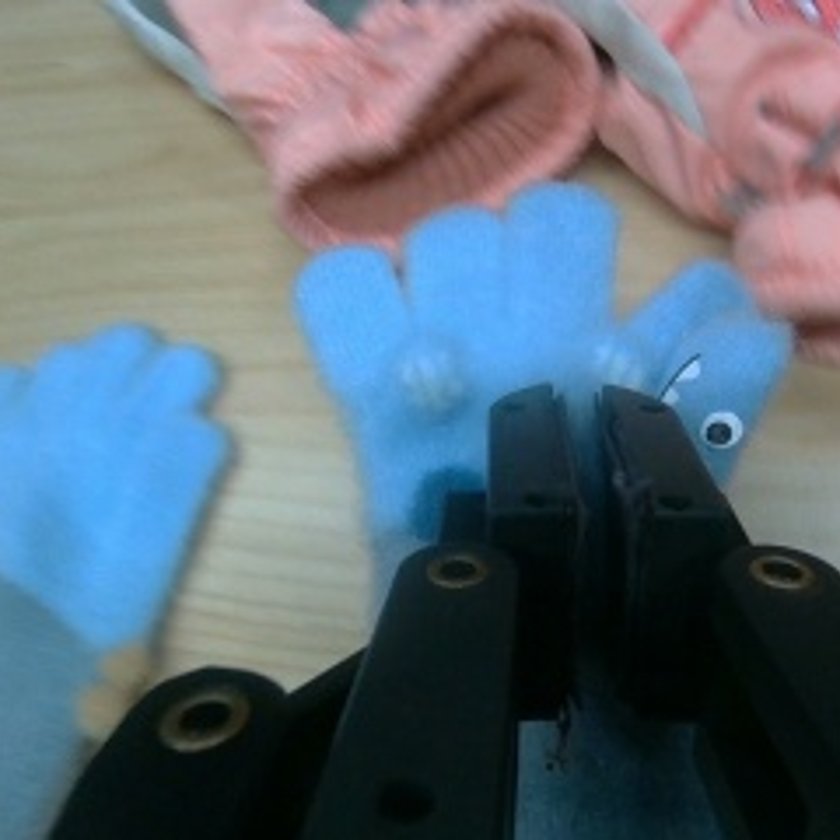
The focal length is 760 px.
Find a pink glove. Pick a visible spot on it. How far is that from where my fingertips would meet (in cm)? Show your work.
Where the fingertips would meet: pixel (559, 463), depth: about 11.2 cm
Pink glove: pixel (414, 113), depth: about 19.2 cm
Ahead = object depth - fingertip depth = 19.2 - 11.2 = 8.0 cm
Right of the fingertips: about -3.0 cm
Down from the fingertips: about -8.4 cm
Total distance = sqrt(ahead^2 + right^2 + down^2) = sqrt(8.0^2 + (-3.0)^2 + (-8.4)^2) = 12.0 cm
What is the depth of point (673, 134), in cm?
19.8
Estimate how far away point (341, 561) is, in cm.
18.0
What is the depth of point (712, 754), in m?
0.07
